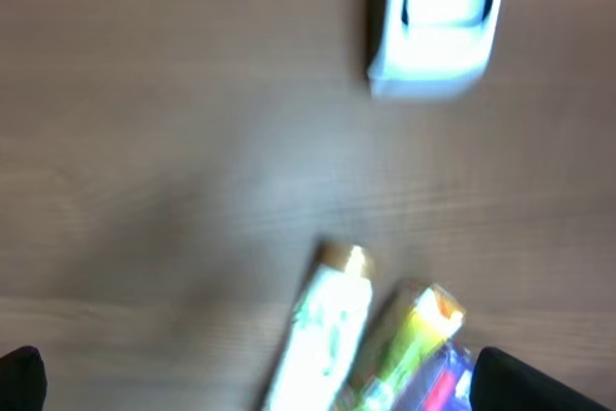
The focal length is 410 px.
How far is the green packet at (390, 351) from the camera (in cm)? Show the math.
Real span: about 5.4 cm
Endpoints: (368, 333), (415, 372)
Span in the image = sqrt((415 - 368)^2 + (372 - 333)^2) = 61 px
Depth = focal length * real span / span in the image = 410 * 5.4 / 61 = 36.3 cm
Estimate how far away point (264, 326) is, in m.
0.386
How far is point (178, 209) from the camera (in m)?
0.380
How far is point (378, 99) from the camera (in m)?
0.383
